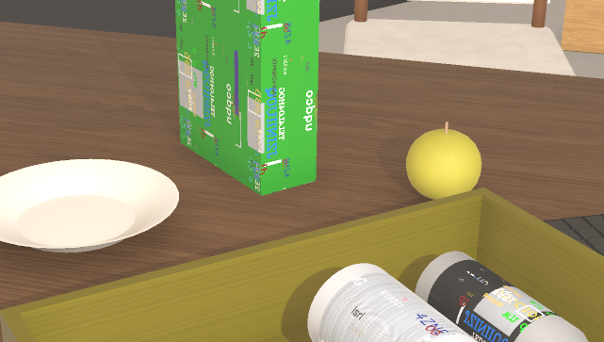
* **viewer distance to the plate located at (x=73, y=204):** 37.3 inches
* **estimated depth of point (x=195, y=144):** 42.0 inches
* **sensor-to-point (x=501, y=74) distance:** 51.8 inches
* **sensor-to-bottle located at (x=517, y=333) distance:** 26.6 inches
* **straight-line distance point (x=588, y=288) to the plate located at (x=73, y=204):** 18.2 inches
* **camera depth of point (x=17, y=195):** 37.3 inches
* **nearest pick (point (x=588, y=288), point (x=323, y=90)):** point (x=588, y=288)
* **distance between the bottle located at (x=517, y=333) and point (x=501, y=74):** 27.0 inches
